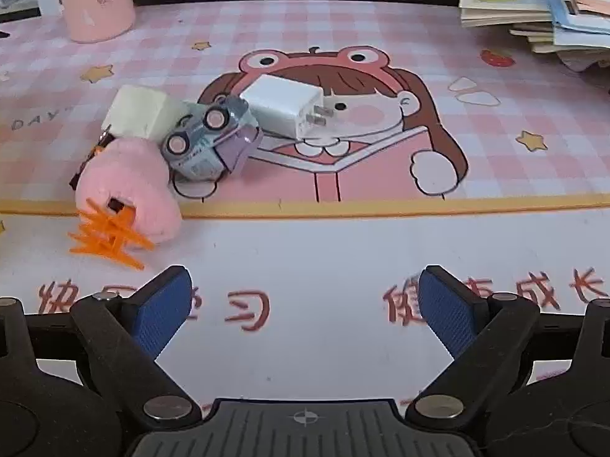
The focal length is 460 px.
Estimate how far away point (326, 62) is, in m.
0.43
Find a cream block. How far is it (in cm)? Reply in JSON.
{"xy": [143, 111], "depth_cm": 30.3}
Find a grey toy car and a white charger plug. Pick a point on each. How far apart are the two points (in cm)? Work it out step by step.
Grey toy car: at (208, 136), depth ~ 27.6 cm
White charger plug: at (285, 111), depth ~ 32.5 cm
Gap across the image ~ 4.9 cm
Depth gap = 32.5 - 27.6 = 4.9 cm
Distance = sqrt(gap across the image**2 + depth gap**2) = sqrt(4.9**2 + 4.9**2) = 6.9 cm
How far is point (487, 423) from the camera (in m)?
0.05
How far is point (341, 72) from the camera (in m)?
0.41
